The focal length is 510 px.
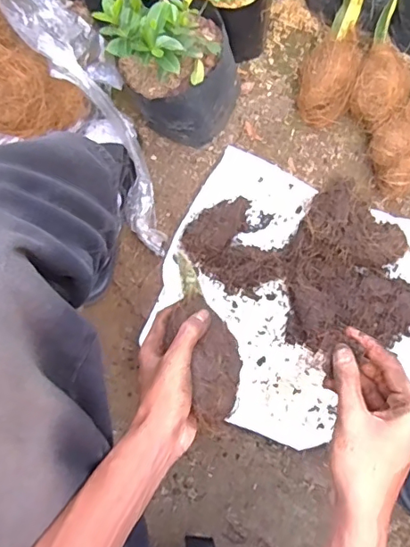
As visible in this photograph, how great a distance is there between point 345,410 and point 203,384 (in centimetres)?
12.6

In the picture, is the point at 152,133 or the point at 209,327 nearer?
the point at 209,327

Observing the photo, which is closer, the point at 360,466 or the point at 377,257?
the point at 360,466

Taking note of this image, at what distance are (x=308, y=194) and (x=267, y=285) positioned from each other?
15.2 cm

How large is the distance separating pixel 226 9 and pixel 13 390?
0.549 m

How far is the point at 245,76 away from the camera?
0.786m

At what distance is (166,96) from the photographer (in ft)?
2.046

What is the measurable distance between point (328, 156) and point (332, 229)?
0.505 feet

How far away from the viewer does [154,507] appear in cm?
69.4

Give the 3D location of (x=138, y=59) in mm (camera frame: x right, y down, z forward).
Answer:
(-90, -289, 659)

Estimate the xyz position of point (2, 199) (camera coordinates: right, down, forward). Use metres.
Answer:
(-0.115, -0.043, 0.289)

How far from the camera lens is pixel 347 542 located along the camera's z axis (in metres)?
0.368

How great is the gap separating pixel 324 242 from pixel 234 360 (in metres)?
0.270

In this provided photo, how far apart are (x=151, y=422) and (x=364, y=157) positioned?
52.6 centimetres

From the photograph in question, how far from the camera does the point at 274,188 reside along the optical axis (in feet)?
2.484

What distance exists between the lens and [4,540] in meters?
0.353

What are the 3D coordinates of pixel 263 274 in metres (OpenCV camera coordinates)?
(0.082, 0.000, 0.714)

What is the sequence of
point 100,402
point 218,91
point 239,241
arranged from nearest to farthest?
point 100,402 → point 218,91 → point 239,241

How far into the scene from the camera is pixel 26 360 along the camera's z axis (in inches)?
11.54

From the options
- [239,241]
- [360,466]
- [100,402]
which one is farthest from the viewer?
[239,241]

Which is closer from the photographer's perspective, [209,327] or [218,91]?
[209,327]

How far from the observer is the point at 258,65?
2.593 feet

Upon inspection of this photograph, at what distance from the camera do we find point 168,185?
765 mm
